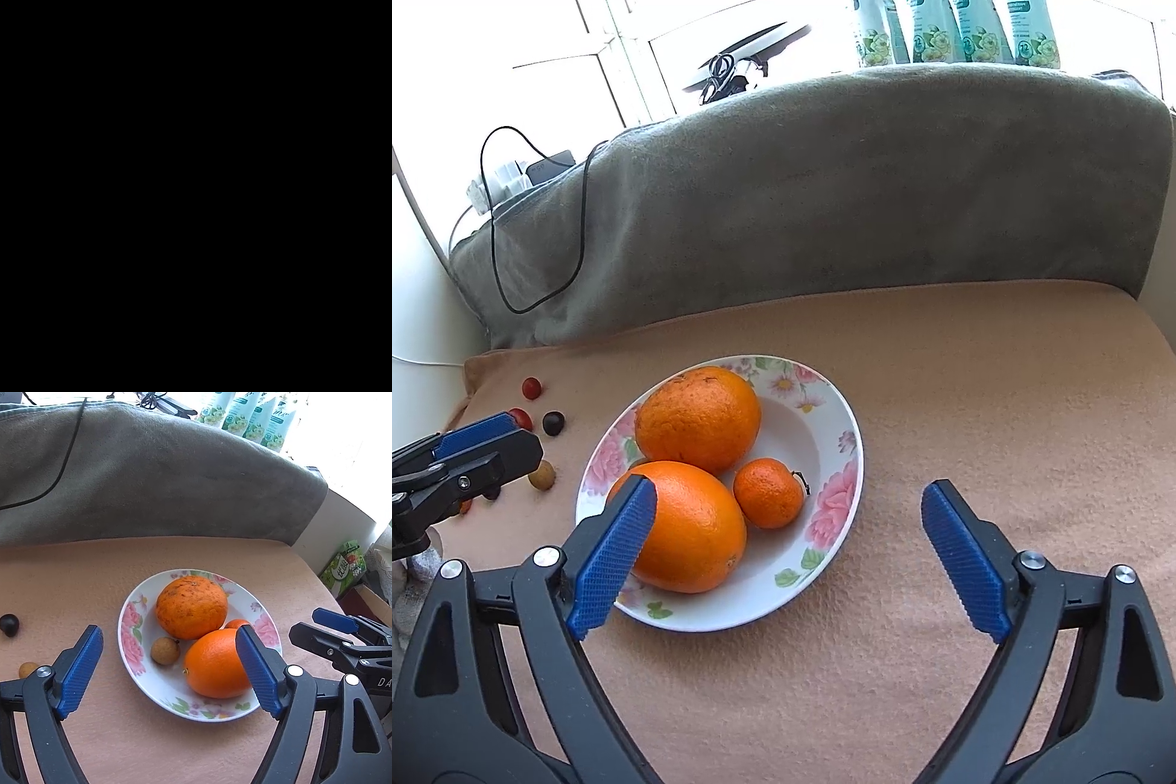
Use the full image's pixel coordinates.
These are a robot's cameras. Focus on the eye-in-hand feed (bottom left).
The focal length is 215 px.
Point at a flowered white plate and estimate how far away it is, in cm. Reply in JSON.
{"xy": [129, 632], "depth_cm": 19.3}
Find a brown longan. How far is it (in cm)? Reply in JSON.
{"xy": [165, 650], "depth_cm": 18.8}
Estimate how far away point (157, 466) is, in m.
0.233
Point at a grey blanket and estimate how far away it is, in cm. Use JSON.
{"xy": [104, 478], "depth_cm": 21.7}
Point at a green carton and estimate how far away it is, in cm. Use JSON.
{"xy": [347, 566], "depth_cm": 58.5}
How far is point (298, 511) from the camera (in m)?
0.387
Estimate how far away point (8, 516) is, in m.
0.206
